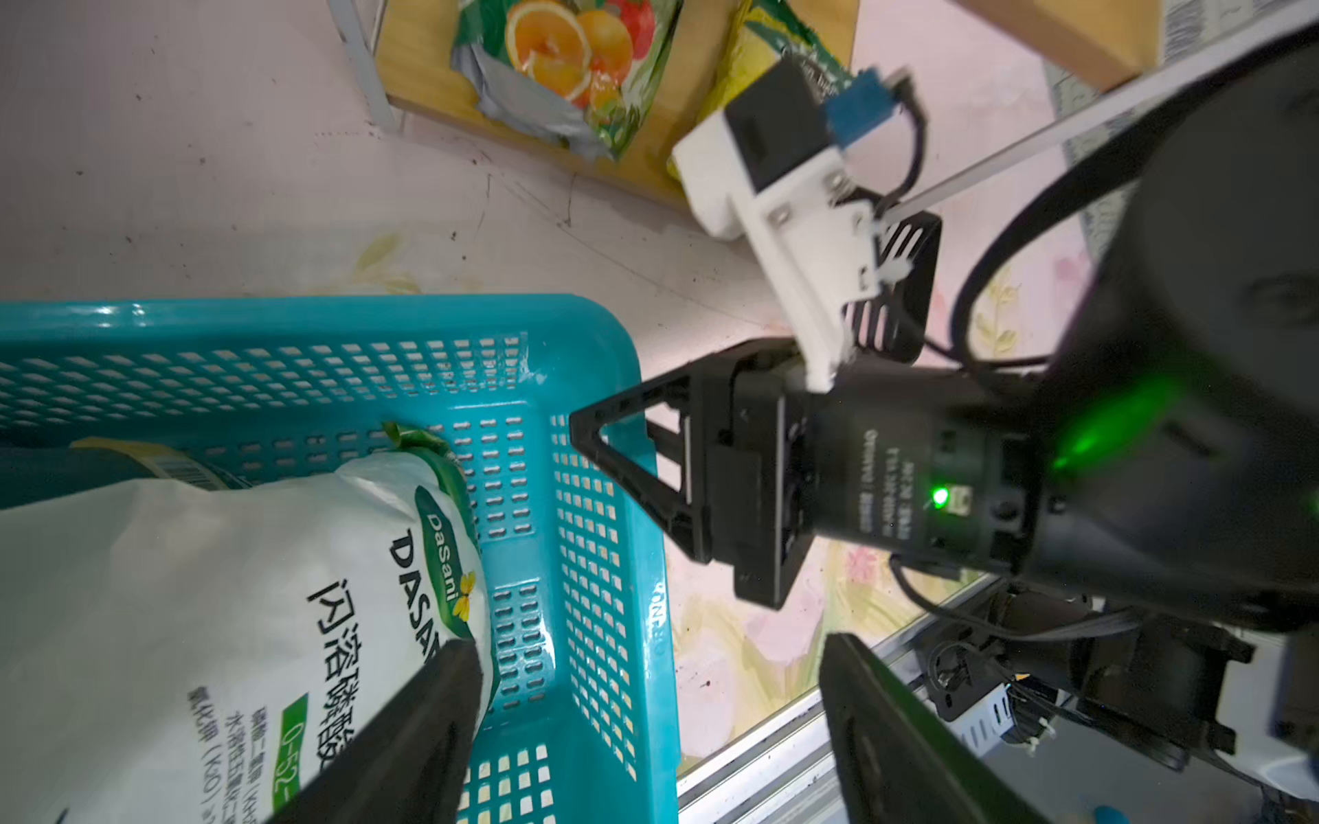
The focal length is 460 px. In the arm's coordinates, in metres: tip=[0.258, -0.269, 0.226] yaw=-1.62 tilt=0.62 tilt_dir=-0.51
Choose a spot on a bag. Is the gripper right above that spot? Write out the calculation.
Bag: at (563, 64)
Going straight down, the gripper lands at: (554, 515)
Offset right in the picture ≈ -0.006 m
Offset up in the picture ≈ 0.211 m
Picture right, in the arm's axes = (cos(yaw), sin(yaw)) = (cos(-1.62), sin(-1.62)) = (-0.049, -0.999)
Picture up, in the arm's axes = (-sin(yaw), cos(yaw)) = (0.999, -0.049)
Move = offset right * picture right + offset up * picture up = -0.006 * (-0.049, -0.999) + 0.211 * (0.999, -0.049) = (0.211, -0.004) m
Target = tip + move = (0.258, -0.269) + (0.211, -0.004) = (0.469, -0.273) m
Length of the move = sqrt(0.211^2 + (-0.004)^2) = 0.211 m
Lined up (within 0.02 m)? 0.211 >= 0.02, so no
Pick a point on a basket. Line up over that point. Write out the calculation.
Basket: at (286, 314)
Going straight down, the gripper lands at: (554, 515)
Offset right in the picture ≈ -0.107 m
Offset up in the picture ≈ 0.086 m
Picture right, in the arm's axes = (cos(yaw), sin(yaw)) = (cos(-1.62), sin(-1.62)) = (-0.049, -0.999)
Picture up, in the arm's axes = (-sin(yaw), cos(yaw)) = (0.999, -0.049)
Move = offset right * picture right + offset up * picture up = -0.107 * (-0.049, -0.999) + 0.086 * (0.999, -0.049) = (0.091, 0.103) m
Target = tip + move = (0.258, -0.269) + (0.091, 0.103) = (0.349, -0.166) m
Length of the move = sqrt(0.091^2 + 0.103^2) = 0.137 m
Already lined up (within 0.02 m)? 0.137 >= 0.02, so no
